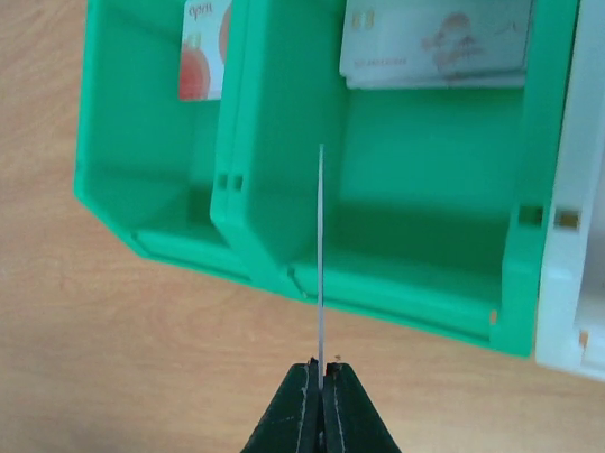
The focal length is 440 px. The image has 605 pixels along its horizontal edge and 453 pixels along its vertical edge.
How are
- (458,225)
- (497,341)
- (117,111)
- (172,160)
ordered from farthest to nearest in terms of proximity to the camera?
1. (172,160)
2. (117,111)
3. (458,225)
4. (497,341)

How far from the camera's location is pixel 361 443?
60mm

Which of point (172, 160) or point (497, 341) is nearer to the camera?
point (497, 341)

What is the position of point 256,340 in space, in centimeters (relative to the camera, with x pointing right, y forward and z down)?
(-2.9, 28.4, 7.3)

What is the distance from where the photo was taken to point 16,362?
459mm

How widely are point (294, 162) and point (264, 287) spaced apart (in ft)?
0.227

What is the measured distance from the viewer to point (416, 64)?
0.200 metres

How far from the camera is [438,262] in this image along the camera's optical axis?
217 mm

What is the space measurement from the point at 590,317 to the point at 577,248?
49 mm

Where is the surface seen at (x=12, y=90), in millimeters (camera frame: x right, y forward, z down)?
(-294, 455, -139)

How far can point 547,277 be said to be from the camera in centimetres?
12.4

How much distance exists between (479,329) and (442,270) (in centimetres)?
4.2

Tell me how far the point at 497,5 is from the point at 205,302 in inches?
9.61

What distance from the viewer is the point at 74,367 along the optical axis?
400mm

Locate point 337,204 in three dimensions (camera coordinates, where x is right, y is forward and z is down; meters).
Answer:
(0.019, 0.246, -0.012)

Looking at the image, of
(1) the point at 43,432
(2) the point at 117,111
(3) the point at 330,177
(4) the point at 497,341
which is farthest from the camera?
(1) the point at 43,432

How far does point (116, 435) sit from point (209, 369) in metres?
0.131

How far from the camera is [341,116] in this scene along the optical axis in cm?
23.6

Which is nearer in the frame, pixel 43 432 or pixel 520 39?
pixel 520 39

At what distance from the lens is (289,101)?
195 mm

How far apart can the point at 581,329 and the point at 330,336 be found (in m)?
0.138

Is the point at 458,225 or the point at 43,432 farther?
the point at 43,432

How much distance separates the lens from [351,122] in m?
0.240
